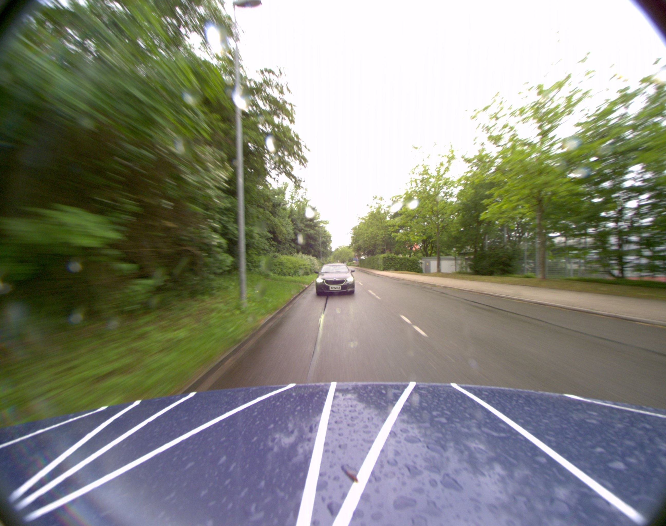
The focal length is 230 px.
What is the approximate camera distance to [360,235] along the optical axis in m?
47.4

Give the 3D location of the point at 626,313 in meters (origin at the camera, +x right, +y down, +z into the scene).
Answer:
(8.26, 1.36, 6.61)

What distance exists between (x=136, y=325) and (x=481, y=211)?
2055 cm

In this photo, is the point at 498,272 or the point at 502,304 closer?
the point at 502,304

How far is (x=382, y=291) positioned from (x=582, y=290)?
8.42 metres

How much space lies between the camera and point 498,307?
8255mm

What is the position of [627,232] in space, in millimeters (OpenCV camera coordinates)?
(12777, -1450, 10201)

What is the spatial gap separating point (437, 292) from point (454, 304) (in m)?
3.63

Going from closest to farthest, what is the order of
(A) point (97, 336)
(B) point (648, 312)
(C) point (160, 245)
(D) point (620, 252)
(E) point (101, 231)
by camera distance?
(E) point (101, 231) < (A) point (97, 336) < (C) point (160, 245) < (B) point (648, 312) < (D) point (620, 252)

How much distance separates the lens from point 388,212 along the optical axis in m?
40.4

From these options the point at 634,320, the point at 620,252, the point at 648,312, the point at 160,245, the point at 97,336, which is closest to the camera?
the point at 97,336

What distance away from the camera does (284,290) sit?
37.1 ft

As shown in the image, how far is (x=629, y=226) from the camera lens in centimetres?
1146

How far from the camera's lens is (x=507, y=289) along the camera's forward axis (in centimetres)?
1170

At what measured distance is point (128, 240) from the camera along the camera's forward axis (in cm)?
410

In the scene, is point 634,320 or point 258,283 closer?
point 634,320

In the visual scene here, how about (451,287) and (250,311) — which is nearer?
(250,311)

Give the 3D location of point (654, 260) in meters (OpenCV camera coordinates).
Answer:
(13.56, -0.22, 9.91)

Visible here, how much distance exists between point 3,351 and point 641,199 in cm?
2078

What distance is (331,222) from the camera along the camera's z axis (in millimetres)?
73659

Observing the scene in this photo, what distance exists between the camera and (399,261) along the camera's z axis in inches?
1396

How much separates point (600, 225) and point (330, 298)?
15568 millimetres

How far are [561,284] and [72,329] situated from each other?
698 inches
